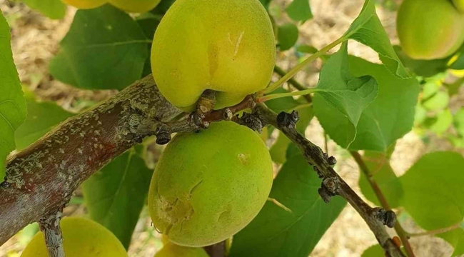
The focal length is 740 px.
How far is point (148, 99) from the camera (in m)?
0.270
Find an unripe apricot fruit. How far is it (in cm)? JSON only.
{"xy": [210, 184], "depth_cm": 24.0}
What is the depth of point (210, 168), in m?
0.241
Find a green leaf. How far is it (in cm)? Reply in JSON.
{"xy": [375, 114], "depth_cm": 32.9}
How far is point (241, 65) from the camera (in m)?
0.229
